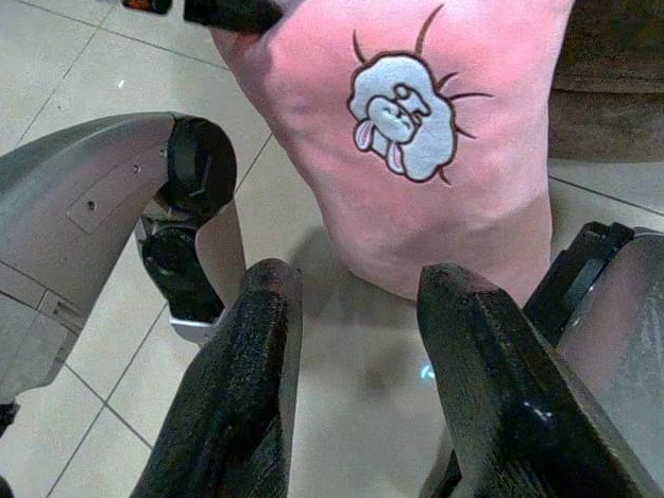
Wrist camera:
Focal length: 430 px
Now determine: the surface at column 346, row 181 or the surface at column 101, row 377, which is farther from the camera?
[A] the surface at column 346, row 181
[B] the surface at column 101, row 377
[B] the surface at column 101, row 377
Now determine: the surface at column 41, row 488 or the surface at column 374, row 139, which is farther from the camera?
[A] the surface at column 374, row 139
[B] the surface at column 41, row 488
[B] the surface at column 41, row 488
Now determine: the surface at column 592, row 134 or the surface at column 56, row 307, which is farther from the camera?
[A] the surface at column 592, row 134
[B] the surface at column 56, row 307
[A] the surface at column 592, row 134
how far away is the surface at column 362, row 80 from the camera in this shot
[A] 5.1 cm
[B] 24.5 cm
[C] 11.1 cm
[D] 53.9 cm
[B] 24.5 cm
